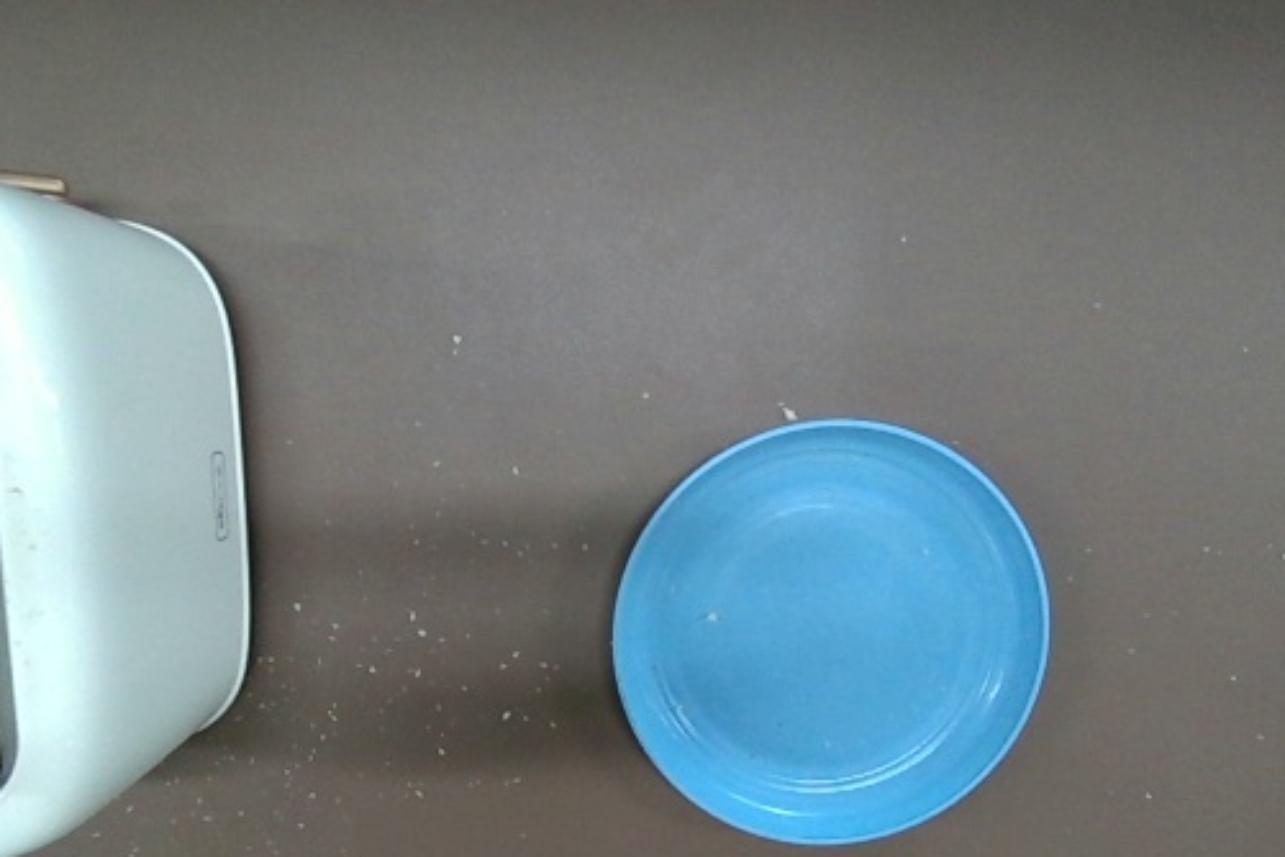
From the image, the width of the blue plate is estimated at twenty centimetres.
